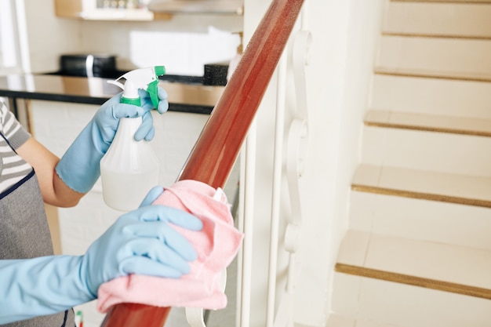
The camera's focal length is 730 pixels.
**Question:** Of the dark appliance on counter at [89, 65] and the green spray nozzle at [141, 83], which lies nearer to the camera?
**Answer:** The green spray nozzle

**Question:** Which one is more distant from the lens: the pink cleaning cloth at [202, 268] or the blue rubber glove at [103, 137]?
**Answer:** The blue rubber glove

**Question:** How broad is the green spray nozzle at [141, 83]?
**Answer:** Around 0.08 m

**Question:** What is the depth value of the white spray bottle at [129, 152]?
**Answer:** Around 1.18 m

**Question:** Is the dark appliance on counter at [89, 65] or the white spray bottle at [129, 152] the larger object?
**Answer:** The dark appliance on counter

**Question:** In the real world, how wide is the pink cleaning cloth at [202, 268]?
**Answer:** Around 0.21 m

